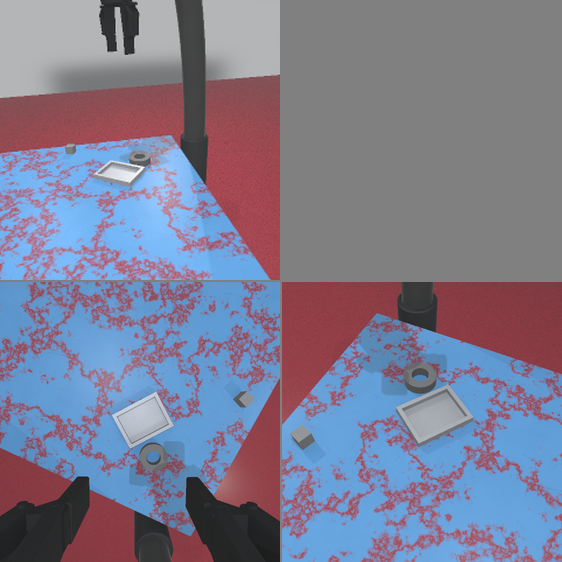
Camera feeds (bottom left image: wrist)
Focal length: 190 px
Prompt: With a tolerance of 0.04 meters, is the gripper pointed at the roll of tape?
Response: No.

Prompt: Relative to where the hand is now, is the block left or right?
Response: Right.

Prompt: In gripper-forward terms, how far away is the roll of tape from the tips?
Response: 0.292 meters.

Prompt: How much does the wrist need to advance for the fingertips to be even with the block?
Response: 0.288 meters.

